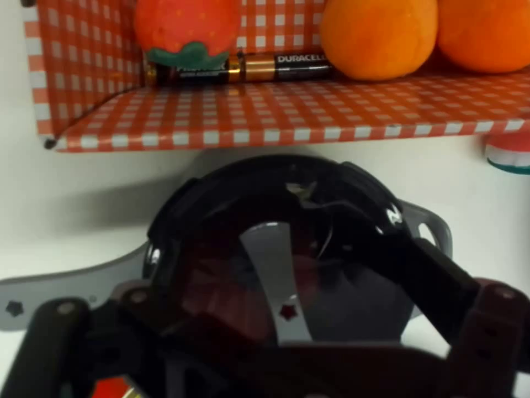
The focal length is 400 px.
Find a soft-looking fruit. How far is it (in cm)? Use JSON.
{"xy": [377, 32], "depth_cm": 18.2}
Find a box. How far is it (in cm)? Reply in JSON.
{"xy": [99, 114], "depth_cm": 15.9}
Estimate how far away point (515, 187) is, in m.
0.25
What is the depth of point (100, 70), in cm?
17.3
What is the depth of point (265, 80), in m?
0.22
